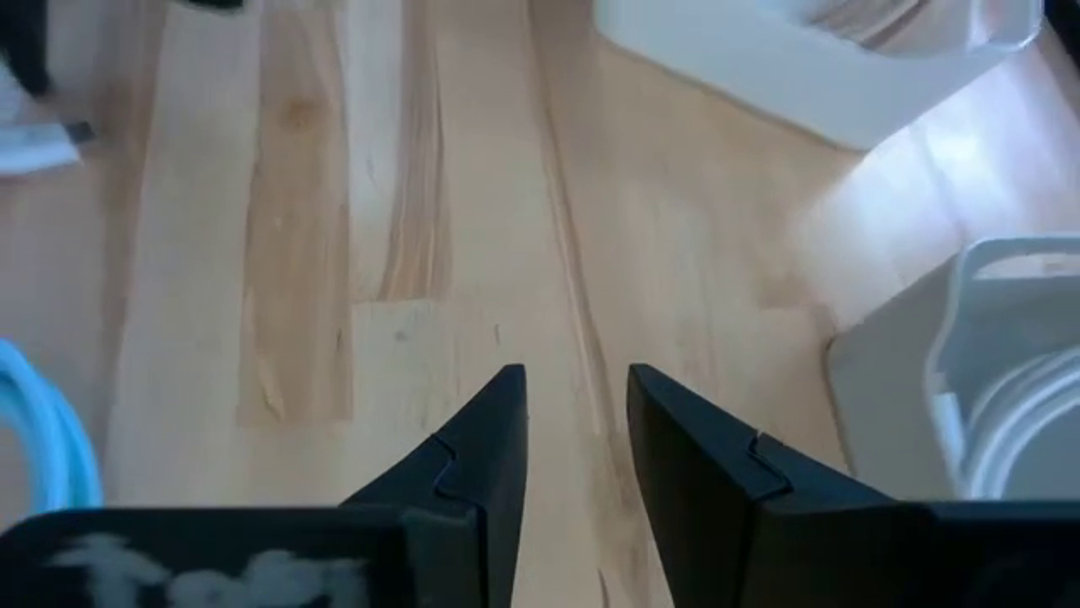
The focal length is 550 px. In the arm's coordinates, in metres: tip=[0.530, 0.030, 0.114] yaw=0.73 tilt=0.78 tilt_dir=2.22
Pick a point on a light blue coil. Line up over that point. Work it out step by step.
Light blue coil: at (36, 411)
Where the gripper would land: (540, 472)
Offset right in the image ~ -0.173 m
Offset up in the image ~ 0.014 m
Image right, in the arm's axes = (cos(yaw), sin(yaw)) = (cos(0.73), sin(0.73)) = (0.745, 0.667)
Image up, in the arm's axes = (-sin(yaw), cos(yaw)) = (-0.667, 0.745)
Move = offset right * image right + offset up * image up = -0.173 * (0.745, 0.667) + 0.014 * (-0.667, 0.745) = (-0.138, -0.105) m
Target = tip + move = (0.530, 0.030) + (-0.138, -0.105) = (0.392, -0.075) m
Distance to move = sqrt((-0.138)**2 + (-0.105)**2) = 0.173 m
Lined up before moving (within 0.02 m)? 0.173 >= 0.02, so no
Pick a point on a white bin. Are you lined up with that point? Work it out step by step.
White bin: at (846, 90)
Where the gripper would land: (540, 472)
Offset right in the image ~ 0.147 m
Offset up in the image ~ 0.175 m
Image right, in the arm's axes = (cos(yaw), sin(yaw)) = (cos(0.73), sin(0.73)) = (0.745, 0.667)
Image up, in the arm's axes = (-sin(yaw), cos(yaw)) = (-0.667, 0.745)
Move = offset right * image right + offset up * image up = 0.147 * (0.745, 0.667) + 0.175 * (-0.667, 0.745) = (-0.007, 0.228) m
Target = tip + move = (0.530, 0.030) + (-0.007, 0.228) = (0.523, 0.258) m
Distance to move = sqrt((-0.007)**2 + 0.228**2) = 0.228 m
Lined up (within 0.02 m)? 0.228 >= 0.02, so no
